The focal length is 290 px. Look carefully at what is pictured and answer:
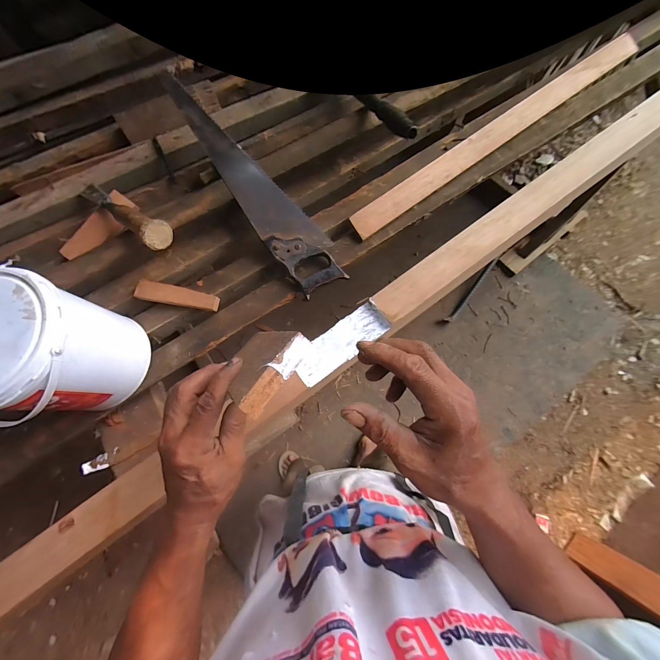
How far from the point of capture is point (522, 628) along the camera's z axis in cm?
23.4

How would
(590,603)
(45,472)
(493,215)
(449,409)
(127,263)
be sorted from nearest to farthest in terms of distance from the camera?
(449,409)
(590,603)
(493,215)
(127,263)
(45,472)

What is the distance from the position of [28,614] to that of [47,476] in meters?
0.446

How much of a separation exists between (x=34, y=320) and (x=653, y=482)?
185.2 centimetres

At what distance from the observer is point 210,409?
26.3 cm

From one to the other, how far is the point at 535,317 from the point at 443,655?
1.500 meters

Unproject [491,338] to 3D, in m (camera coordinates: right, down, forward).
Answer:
(0.739, 0.041, 1.343)

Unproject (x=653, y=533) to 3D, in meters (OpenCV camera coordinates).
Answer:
(1.112, 0.701, 1.010)

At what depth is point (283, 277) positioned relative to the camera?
567 millimetres

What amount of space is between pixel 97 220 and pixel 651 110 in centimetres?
102.0

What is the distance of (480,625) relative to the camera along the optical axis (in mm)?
210

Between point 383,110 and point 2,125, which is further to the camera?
point 2,125

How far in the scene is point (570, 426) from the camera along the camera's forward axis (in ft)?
4.088

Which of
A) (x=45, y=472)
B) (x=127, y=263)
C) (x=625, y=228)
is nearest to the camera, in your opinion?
(x=127, y=263)

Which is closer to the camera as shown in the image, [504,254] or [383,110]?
[383,110]

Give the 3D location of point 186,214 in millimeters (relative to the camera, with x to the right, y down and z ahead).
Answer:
(-259, -209, 531)

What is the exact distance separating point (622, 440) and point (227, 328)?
1.602 meters

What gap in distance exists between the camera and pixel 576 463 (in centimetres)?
120.6

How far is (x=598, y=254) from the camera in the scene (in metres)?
1.403

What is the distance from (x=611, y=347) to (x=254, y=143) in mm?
1651

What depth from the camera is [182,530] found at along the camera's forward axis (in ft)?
0.879

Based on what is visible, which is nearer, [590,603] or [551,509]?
[590,603]

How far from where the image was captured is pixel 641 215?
4.887 feet
